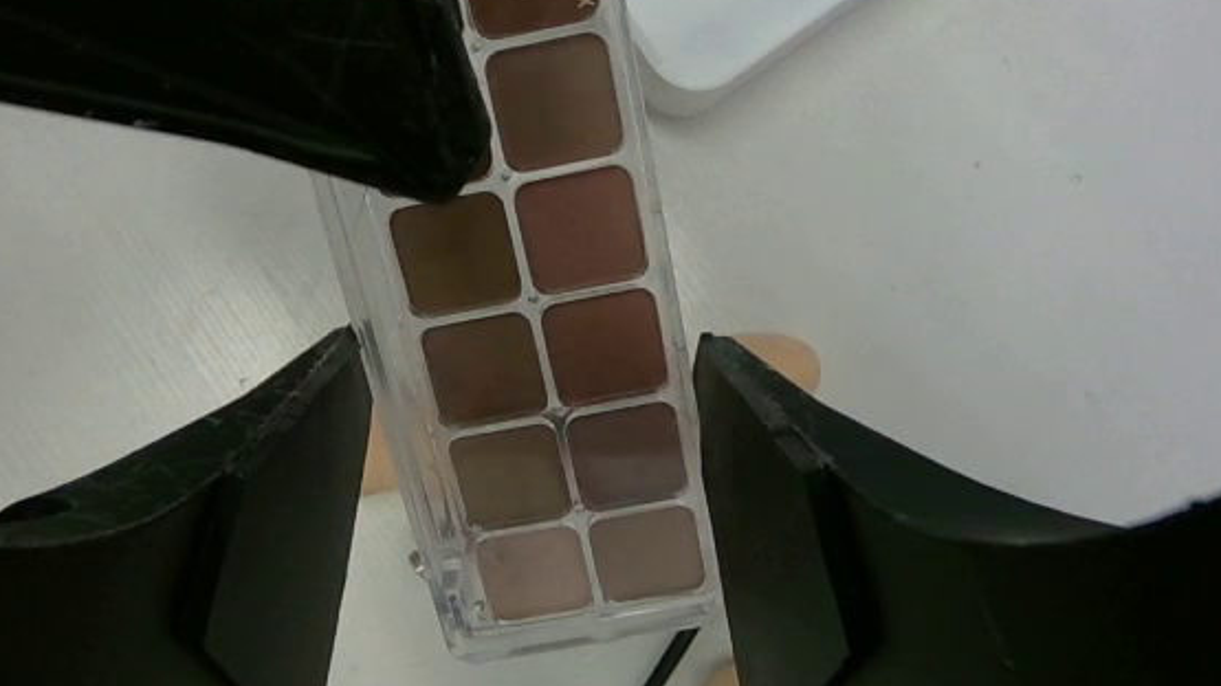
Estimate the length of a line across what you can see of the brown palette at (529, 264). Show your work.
Real span ≈ 5.3 cm
Opposite edges: (346, 297), (667, 240)
Span in pixels = √((667 − 346)² + (297 − 240)²) = 326 px
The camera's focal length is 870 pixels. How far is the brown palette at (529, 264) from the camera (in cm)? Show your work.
Depth = focal length × real span / span in pixels = 870 × 5.3 / 326 = 14.1 cm
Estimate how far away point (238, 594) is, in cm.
8.2
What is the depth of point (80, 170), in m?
0.339
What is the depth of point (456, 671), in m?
0.316
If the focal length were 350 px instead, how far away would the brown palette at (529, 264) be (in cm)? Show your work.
Depth = focal length × real span / span in pixels = 350 × 5.3 / 326 = 5.7 cm
